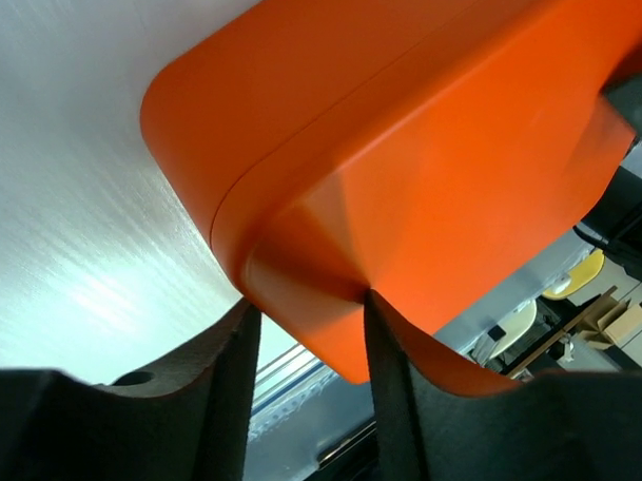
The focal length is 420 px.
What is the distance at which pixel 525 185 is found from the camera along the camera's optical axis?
154 mm

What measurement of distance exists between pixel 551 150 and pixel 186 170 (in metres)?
0.125

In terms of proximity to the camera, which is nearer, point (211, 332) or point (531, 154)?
point (211, 332)

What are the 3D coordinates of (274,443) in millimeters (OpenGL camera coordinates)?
(-53, -233, -470)

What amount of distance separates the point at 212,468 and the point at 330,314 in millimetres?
65

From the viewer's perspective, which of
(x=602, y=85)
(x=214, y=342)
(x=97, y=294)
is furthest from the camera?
(x=97, y=294)

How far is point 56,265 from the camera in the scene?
0.463ft

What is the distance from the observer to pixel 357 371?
0.597 ft

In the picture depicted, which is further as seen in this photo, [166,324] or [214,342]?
[166,324]

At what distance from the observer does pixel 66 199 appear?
0.418ft

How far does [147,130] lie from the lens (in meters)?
0.117

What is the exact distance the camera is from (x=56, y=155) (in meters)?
0.116

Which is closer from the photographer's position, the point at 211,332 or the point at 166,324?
the point at 211,332

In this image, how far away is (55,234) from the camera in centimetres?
13.3

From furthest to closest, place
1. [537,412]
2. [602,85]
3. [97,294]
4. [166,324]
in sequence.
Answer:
[166,324]
[97,294]
[602,85]
[537,412]

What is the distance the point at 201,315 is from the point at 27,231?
101 mm

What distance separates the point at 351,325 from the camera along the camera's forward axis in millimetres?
149

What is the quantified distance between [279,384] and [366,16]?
1.015 feet

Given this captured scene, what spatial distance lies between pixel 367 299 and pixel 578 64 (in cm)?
9.2

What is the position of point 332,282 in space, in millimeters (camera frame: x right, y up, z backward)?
(3, -12, -121)

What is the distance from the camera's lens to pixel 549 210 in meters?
0.191

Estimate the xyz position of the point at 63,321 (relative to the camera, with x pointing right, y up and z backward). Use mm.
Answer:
(-101, -32, -161)

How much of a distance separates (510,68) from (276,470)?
608mm
